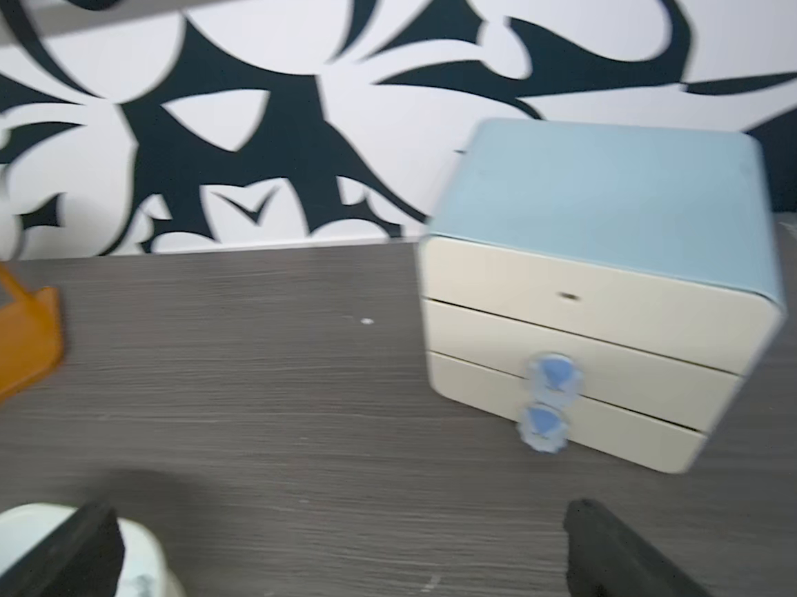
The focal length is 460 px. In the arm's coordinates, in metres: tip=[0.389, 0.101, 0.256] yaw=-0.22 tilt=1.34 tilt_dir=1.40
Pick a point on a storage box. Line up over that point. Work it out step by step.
Storage box: at (156, 562)
Where the gripper would land: below the picture
Gap right in the picture ≈ -0.150 m
Gap up in the picture ≈ 0.057 m
Picture right, in the arm's axes = (cos(yaw), sin(yaw)) = (cos(-0.22), sin(-0.22)) = (0.976, -0.218)
Picture up, in the arm's axes = (-sin(yaw), cos(yaw)) = (0.218, 0.976)
Move = gap right × picture right + gap up × picture up = -0.150 × (0.976, -0.218) + 0.057 × (0.218, 0.976) = (-0.134, 0.088) m
New position = tip + move = (0.389, 0.101) + (-0.134, 0.088) = (0.255, 0.189) m
Length of the move = √((-0.134)² + 0.088²) = 0.160 m
Lined up to begin with (within 0.02 m)? 0.160 ≥ 0.02, so no
